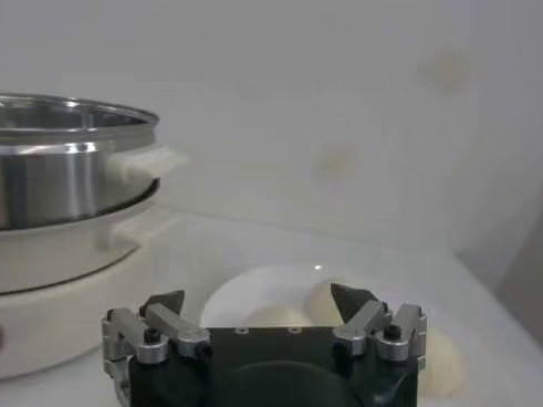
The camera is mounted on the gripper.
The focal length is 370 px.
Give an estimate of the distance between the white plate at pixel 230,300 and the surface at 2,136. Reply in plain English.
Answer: My estimate is 31.6 centimeters.
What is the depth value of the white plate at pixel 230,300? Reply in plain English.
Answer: The camera is 46.8 centimeters from the white plate at pixel 230,300.
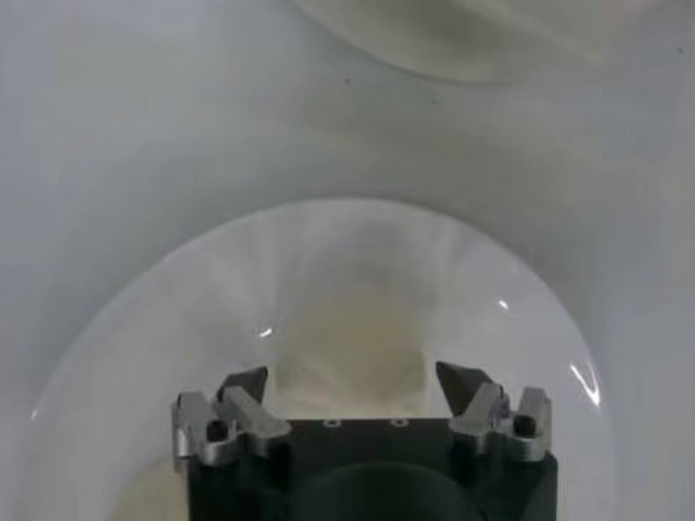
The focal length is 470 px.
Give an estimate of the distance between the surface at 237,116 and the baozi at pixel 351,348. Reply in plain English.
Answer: My estimate is 13.5 centimeters.
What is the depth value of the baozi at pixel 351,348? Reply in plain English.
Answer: The camera is 24.8 centimeters from the baozi at pixel 351,348.
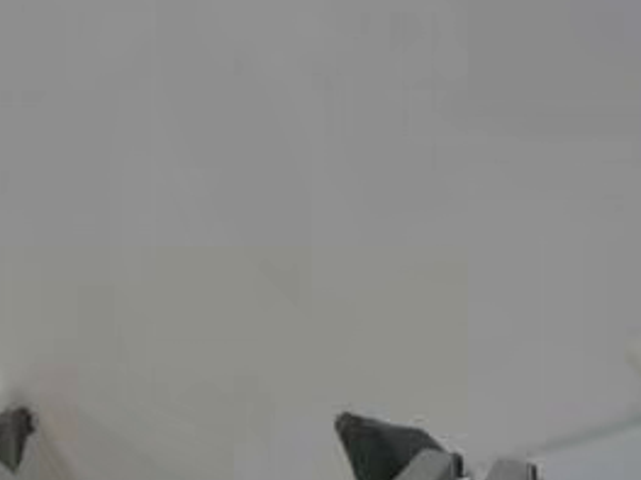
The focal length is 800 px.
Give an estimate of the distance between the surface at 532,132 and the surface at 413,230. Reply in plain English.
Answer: My estimate is 12.1 centimeters.
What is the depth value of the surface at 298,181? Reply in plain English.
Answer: The camera is 69.2 centimeters from the surface at 298,181.
